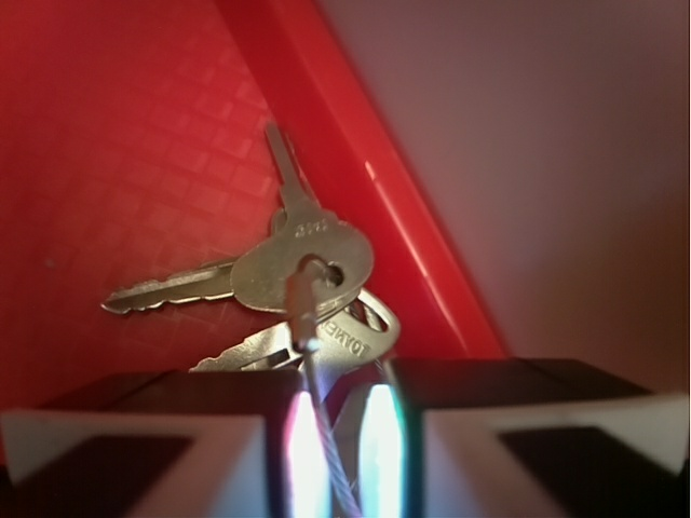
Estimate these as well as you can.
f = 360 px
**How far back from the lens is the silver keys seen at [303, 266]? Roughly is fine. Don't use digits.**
Nine centimetres

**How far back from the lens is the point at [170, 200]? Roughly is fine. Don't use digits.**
Nine centimetres

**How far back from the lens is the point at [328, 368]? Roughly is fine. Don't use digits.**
Nine centimetres

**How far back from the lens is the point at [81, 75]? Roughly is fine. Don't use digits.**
Nine centimetres

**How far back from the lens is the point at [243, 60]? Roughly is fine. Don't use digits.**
Ten centimetres

